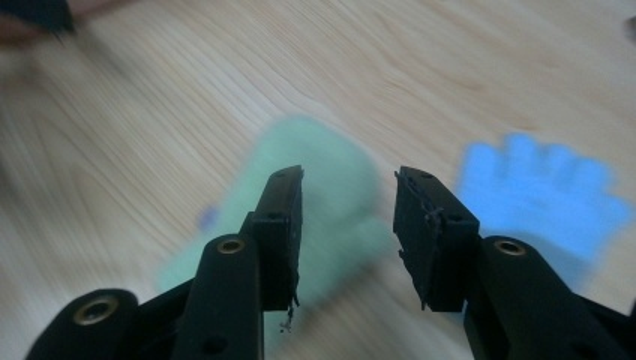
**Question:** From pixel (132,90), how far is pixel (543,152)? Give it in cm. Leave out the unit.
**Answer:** 25.2

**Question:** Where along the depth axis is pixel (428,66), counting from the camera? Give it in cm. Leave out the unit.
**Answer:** 22.8

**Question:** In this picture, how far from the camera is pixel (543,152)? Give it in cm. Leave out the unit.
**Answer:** 19.4

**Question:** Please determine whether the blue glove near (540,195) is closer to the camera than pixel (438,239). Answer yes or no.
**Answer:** No.

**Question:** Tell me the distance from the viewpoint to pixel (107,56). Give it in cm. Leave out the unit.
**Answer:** 21.0

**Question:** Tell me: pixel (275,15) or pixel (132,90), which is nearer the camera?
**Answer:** pixel (132,90)

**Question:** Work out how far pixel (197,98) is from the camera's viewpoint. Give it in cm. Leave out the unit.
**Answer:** 20.0

